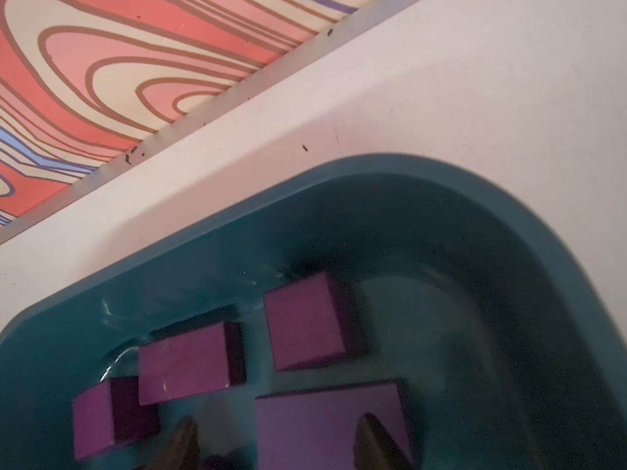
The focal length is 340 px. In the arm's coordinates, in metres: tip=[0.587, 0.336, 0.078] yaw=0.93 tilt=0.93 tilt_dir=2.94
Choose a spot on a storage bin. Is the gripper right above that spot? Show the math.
Storage bin: at (539, 234)
Spot straight below the gripper: (331, 419)
Error right in the picture ≈ 0.067 m
Error up in the picture ≈ 0.040 m
Picture right, in the arm's axes = (cos(yaw), sin(yaw)) = (cos(0.93), sin(0.93)) = (0.598, 0.802)
Picture up, in the arm's axes = (-sin(yaw), cos(yaw)) = (-0.802, 0.598)
Move = error right × picture right + error up × picture up = 0.067 × (0.598, 0.802) + 0.040 × (-0.802, 0.598) = (0.008, 0.078) m
Target = tip + move = (0.587, 0.336) + (0.008, 0.078) = (0.595, 0.414) m
Length of the move = √(0.008² + 0.078²) = 0.078 m
Lined up (within 0.02 m)? 0.078 ≥ 0.02, so no
